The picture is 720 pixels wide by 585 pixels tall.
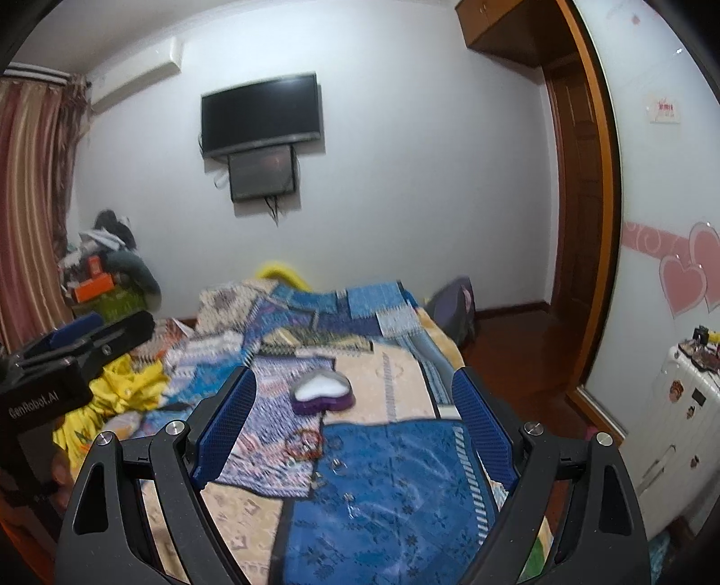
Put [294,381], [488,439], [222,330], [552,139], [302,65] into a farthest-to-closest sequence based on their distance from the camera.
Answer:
[552,139], [302,65], [222,330], [294,381], [488,439]

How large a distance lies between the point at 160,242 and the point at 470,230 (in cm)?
211.2

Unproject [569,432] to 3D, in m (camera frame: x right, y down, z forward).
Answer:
(0.937, 0.576, 0.805)

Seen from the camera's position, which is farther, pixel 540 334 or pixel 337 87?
pixel 540 334

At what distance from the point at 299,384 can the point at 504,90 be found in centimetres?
222.8

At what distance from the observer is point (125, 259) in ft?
4.467

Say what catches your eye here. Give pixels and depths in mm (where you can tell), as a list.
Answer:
- white suitcase [675, 432]
- bag [455, 310]: 1547 mm

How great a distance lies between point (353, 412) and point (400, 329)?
0.446 meters

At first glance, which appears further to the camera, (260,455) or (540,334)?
(540,334)

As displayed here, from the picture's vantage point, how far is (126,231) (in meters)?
1.442

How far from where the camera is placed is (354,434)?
1.135 feet

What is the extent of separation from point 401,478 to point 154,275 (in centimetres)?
202.7

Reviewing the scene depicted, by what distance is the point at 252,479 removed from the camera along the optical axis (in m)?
0.265

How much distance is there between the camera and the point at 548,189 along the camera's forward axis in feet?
5.333

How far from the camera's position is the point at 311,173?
4.983 feet

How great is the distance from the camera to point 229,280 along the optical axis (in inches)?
66.68

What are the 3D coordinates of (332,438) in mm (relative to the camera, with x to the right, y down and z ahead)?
(-25, 195, 349)

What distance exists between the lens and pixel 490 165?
1.556 m
